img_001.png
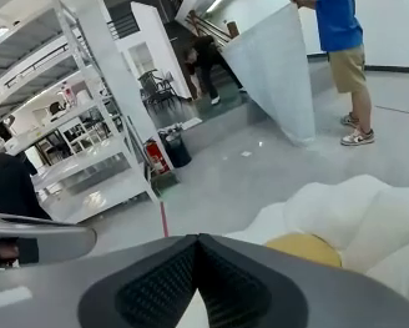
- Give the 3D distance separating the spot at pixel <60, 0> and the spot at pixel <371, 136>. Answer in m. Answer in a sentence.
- The real-world distance between the spot at pixel <60, 0> and the spot at pixel <371, 136> is approximately 2.65 m.
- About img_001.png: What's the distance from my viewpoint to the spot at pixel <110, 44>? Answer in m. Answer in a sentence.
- In camera coordinates, the spot at pixel <110, 44> has a depth of 1.47 m.
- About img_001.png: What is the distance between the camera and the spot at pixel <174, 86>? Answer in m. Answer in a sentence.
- The distance between the lens and the spot at pixel <174, 86> is 4.23 m.
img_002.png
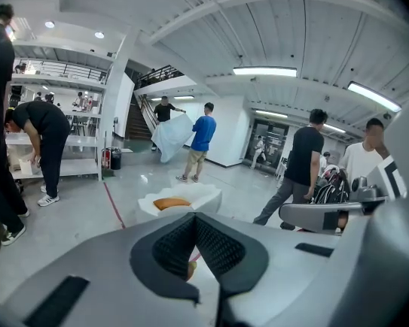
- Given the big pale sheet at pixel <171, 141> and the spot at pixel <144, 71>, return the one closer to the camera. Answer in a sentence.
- In this photo, of the big pale sheet at pixel <171, 141> and the spot at pixel <144, 71>, the one closer to the camera is the big pale sheet at pixel <171, 141>.
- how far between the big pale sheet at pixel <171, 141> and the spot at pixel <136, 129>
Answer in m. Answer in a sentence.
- The distance from the big pale sheet at pixel <171, 141> to the spot at pixel <136, 129> is 2.48 m.
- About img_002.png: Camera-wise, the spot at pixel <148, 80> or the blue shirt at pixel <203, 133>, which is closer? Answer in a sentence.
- Of the spot at pixel <148, 80> and the blue shirt at pixel <203, 133>, nearest the camera position is the blue shirt at pixel <203, 133>.
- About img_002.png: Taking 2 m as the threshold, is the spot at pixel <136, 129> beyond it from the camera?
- yes
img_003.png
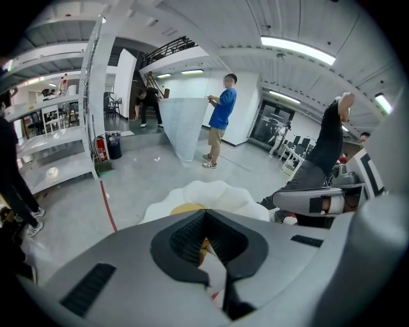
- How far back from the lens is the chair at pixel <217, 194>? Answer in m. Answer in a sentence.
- Seen from the camera, the chair at pixel <217, 194> lies at a depth of 0.78 m.
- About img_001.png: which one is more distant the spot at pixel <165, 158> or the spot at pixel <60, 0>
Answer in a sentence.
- Ranking the spot at pixel <165, 158> and the spot at pixel <60, 0> by depth, the farther comes out as the spot at pixel <165, 158>.
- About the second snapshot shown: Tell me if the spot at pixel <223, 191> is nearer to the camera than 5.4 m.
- yes
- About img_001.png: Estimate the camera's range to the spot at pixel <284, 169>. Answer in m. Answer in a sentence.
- From where the picture was taken, the spot at pixel <284, 169> is about 1.38 m away.
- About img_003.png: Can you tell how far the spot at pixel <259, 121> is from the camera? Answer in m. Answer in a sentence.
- The spot at pixel <259, 121> sits 4.58 m from the camera.
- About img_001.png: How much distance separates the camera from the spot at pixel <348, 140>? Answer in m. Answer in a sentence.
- Seen from the camera, the spot at pixel <348, 140> lies at a depth of 1.26 m.
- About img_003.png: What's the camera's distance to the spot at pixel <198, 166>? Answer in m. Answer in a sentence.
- Seen from the camera, the spot at pixel <198, 166> lies at a depth of 1.73 m.
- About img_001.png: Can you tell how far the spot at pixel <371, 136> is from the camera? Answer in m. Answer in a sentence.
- Seen from the camera, the spot at pixel <371, 136> lies at a depth of 1.18 m.
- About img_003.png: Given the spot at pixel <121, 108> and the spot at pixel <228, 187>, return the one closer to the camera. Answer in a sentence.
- Looking at the spot at pixel <121, 108> and the spot at pixel <228, 187>, what sits nearer the lens is the spot at pixel <228, 187>.
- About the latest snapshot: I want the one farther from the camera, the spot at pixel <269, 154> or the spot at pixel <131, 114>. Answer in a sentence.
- Of the spot at pixel <269, 154> and the spot at pixel <131, 114>, the one with the larger depth is the spot at pixel <269, 154>.
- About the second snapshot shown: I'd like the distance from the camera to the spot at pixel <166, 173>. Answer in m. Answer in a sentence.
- Relative to the camera, the spot at pixel <166, 173> sits at a depth of 2.38 m.
